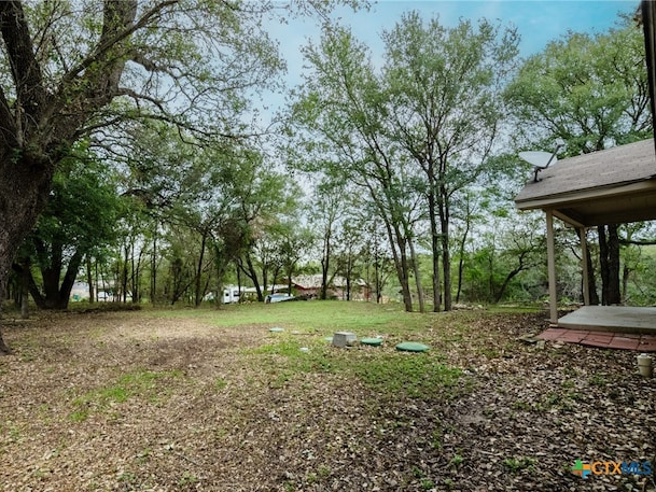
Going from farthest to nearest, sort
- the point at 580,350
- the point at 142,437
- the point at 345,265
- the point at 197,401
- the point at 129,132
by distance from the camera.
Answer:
1. the point at 345,265
2. the point at 129,132
3. the point at 580,350
4. the point at 197,401
5. the point at 142,437

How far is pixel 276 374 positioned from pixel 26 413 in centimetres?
246

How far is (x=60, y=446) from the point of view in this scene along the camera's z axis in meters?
2.71

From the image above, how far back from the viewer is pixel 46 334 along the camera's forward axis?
6384 millimetres

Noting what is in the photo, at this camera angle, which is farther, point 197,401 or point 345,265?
point 345,265

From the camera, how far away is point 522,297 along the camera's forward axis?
15.3 meters

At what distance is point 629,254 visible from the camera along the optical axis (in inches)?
492

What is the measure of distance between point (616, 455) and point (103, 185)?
36.5ft

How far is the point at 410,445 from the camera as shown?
2.55m

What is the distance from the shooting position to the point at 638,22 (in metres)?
1.76

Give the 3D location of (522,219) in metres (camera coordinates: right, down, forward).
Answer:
(7.67, -1.06, 13.23)

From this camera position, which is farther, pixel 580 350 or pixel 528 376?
pixel 580 350

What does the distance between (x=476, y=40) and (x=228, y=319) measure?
10222 mm

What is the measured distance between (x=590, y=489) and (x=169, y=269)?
67.4ft

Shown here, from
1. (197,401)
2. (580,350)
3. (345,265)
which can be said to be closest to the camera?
(197,401)

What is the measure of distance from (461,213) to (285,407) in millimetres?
9191

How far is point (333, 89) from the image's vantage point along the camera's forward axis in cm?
1041

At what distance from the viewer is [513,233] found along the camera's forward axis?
1375cm

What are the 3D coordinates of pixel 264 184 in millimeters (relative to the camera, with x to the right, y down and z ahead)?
(-2747, -2644, 14256)

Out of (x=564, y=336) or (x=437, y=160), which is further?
(x=437, y=160)

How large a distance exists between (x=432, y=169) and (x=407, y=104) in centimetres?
205

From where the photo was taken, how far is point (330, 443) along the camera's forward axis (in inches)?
105

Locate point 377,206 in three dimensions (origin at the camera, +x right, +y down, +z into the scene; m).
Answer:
(1.60, -1.29, 10.78)
